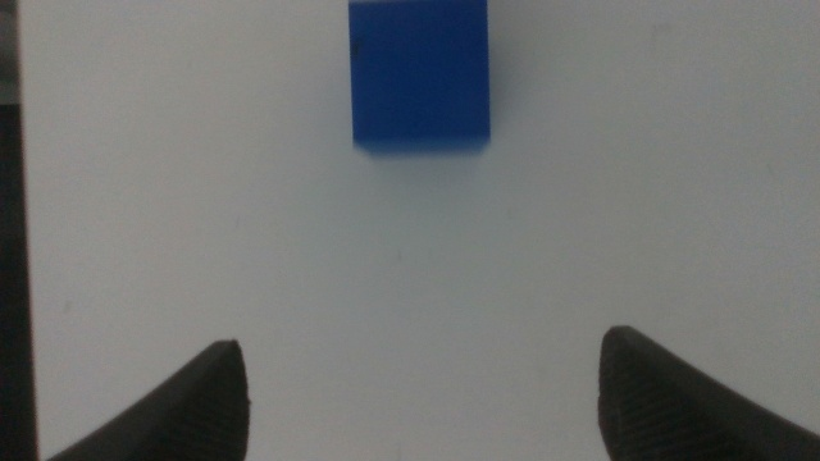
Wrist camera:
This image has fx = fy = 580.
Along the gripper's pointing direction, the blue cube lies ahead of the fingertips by 0.118 m.
